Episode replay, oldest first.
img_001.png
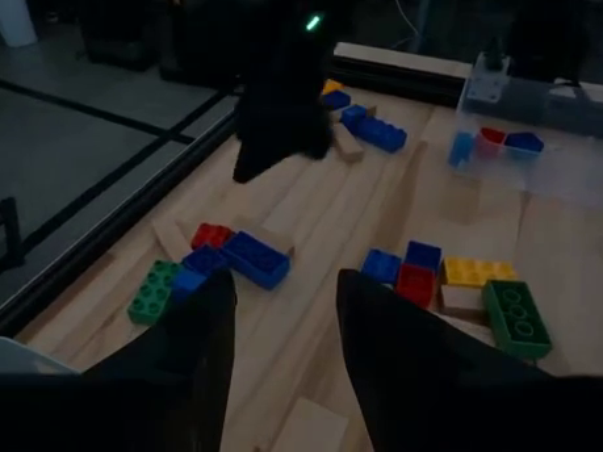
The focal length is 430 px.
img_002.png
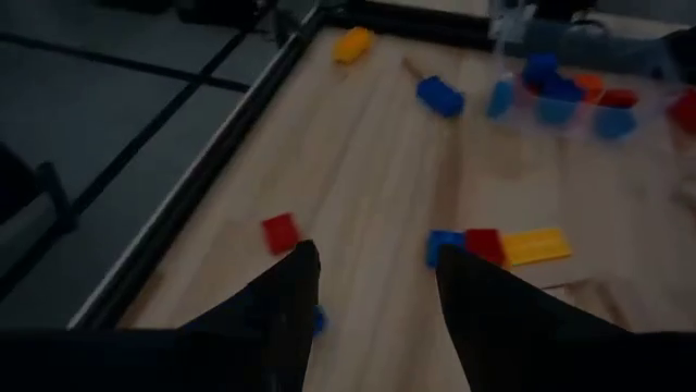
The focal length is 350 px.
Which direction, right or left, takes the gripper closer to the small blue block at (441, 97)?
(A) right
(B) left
(A)
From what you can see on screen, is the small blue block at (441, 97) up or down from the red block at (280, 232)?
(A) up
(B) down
(A)
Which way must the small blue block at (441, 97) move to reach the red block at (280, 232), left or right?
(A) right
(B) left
(B)
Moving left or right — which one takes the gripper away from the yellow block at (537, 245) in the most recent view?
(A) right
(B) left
(B)
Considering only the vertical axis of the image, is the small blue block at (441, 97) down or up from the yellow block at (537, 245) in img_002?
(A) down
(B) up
(B)
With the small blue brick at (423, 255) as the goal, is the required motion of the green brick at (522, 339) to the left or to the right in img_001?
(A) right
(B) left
(B)
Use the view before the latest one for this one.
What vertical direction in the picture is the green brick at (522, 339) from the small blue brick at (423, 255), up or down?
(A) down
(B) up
(A)
